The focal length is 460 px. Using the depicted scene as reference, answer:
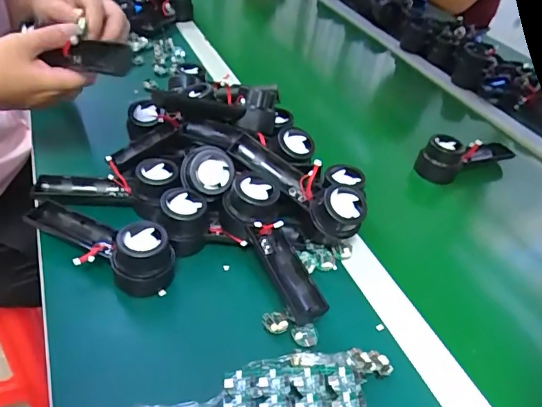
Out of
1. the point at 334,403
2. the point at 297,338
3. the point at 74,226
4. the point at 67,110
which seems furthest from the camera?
the point at 67,110

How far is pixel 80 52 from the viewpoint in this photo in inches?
17.87

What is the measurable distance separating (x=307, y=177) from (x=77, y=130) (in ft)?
1.03

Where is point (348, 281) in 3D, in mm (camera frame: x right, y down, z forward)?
(80, 81, 487)

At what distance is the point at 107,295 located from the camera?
431mm

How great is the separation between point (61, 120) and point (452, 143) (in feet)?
1.71

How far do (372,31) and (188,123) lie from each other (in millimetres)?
651

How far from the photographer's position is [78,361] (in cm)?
41.6

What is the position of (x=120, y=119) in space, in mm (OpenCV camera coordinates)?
(-256, -142, 772)

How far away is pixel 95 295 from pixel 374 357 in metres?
0.26

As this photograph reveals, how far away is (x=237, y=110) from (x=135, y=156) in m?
0.13

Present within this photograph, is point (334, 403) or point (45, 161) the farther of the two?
point (45, 161)

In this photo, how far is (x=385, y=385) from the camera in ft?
1.32

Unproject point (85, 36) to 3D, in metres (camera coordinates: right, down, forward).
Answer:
(-0.195, -0.176, 0.476)

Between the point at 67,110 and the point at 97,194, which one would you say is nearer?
the point at 97,194

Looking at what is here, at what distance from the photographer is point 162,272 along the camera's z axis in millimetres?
424

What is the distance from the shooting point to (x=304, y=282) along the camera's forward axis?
44.0 centimetres

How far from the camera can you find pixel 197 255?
0.48 m

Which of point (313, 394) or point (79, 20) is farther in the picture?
point (79, 20)

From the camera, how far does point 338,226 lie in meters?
0.48

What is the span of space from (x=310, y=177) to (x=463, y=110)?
1.869 ft

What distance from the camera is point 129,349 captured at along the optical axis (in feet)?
1.37

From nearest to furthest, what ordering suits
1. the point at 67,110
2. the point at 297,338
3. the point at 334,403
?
the point at 334,403, the point at 297,338, the point at 67,110
